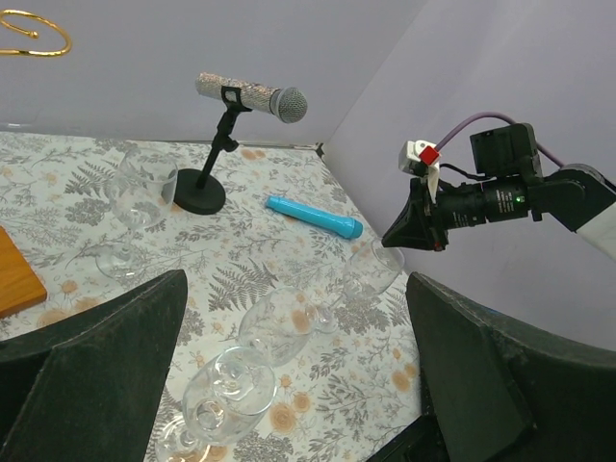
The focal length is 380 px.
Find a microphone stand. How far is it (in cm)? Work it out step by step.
Location: (199, 192)
Endpoints: (194, 213), (231, 86)
Size in the image = √((231 - 194)² + (213 - 86)²) = 132 px
Real size ≈ 24.1 cm
Distance from the camera = focal length × real size / size in the image = 380 × 24.1 / 132 = 69.4 cm
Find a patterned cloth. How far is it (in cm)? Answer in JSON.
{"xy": [347, 397], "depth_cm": 61.2}
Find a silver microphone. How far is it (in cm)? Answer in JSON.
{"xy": [285, 103], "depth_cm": 53.5}
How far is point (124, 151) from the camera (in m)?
0.726
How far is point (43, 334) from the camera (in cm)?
8.4
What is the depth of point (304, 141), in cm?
110.4
